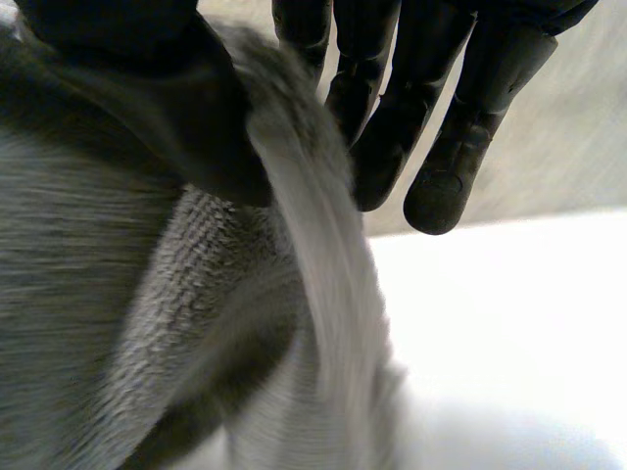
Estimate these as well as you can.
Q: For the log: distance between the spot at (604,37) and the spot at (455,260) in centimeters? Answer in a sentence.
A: In the real scene, the spot at (604,37) and the spot at (455,260) are separated by 34.2 cm, point to point.
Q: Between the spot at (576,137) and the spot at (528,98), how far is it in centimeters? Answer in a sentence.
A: The distance of the spot at (528,98) from the spot at (576,137) is about 8.4 cm.
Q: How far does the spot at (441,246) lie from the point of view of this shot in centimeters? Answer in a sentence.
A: The spot at (441,246) has a depth from the camera of 55.3 cm.
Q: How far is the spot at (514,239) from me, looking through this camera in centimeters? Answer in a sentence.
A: From the viewpoint of this photo, the spot at (514,239) is 52.2 cm away.
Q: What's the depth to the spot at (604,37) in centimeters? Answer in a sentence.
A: From the viewpoint of this photo, the spot at (604,37) is 48.7 cm away.
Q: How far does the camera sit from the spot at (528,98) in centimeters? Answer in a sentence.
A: The estimated depth of the spot at (528,98) from the camera is 53.2 cm.
